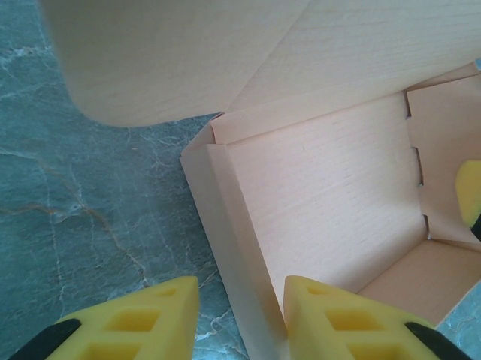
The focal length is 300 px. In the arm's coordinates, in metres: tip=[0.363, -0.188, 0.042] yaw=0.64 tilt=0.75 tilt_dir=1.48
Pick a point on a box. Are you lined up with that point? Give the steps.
Box: at (321, 175)
Where the gripper would land if it went straight down: (240, 289)
Offset right in the image ≈ 0.063 m
Offset up in the image ≈ 0.041 m
Image right, in the arm's axes = (cos(yaw), sin(yaw)) = (cos(0.64), sin(0.64)) = (0.802, 0.597)
Image up, in the arm's axes = (-sin(yaw), cos(yaw)) = (-0.597, 0.802)
Move = offset right × image right + offset up × image up = 0.063 × (0.802, 0.597) + 0.041 × (-0.597, 0.802) = (0.026, 0.070) m
Target = tip + move = (0.363, -0.188) + (0.026, 0.070) = (0.389, -0.118) m
Length of the move = √(0.026² + 0.070²) = 0.075 m
Lined up (within 0.02 m)? 0.075 ≥ 0.02, so no
